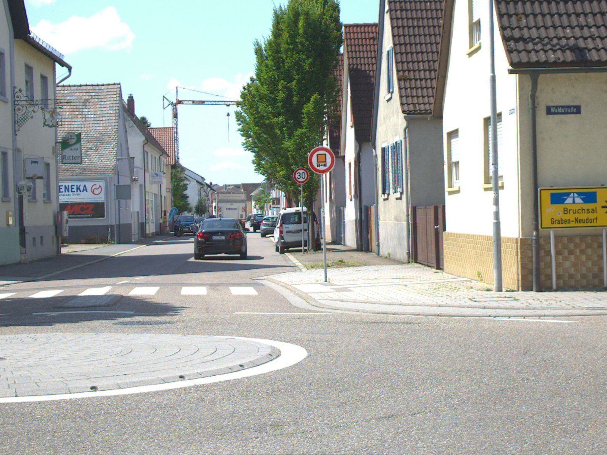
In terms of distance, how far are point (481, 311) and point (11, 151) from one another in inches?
1059

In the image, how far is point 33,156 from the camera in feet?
154

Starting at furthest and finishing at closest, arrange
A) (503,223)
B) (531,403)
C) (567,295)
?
(503,223) > (567,295) > (531,403)

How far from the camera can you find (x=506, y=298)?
819 inches

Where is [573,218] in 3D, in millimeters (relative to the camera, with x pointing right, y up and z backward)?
(4524, 140, -21842)

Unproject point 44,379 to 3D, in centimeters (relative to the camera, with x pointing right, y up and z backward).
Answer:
(-218, -127, -1091)

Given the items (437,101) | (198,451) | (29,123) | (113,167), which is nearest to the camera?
(198,451)

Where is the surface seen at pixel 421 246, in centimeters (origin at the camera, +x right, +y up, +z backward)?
(325, -53, -3585)

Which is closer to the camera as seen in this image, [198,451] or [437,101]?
[198,451]

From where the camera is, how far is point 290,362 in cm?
1230

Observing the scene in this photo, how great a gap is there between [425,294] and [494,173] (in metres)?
3.59

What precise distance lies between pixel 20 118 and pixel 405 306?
88.5 feet

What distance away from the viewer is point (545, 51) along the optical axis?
21897 millimetres

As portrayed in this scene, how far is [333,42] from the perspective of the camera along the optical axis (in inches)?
1904

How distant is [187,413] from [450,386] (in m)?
2.41

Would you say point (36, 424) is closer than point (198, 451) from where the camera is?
No

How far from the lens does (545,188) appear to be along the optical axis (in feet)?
71.7

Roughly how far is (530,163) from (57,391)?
13376 millimetres

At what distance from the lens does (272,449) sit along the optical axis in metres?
8.21

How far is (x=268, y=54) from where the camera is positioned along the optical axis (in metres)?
50.6

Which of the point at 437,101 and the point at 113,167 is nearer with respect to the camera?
the point at 437,101

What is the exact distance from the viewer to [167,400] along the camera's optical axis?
397 inches

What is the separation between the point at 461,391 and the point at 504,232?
46.9 feet
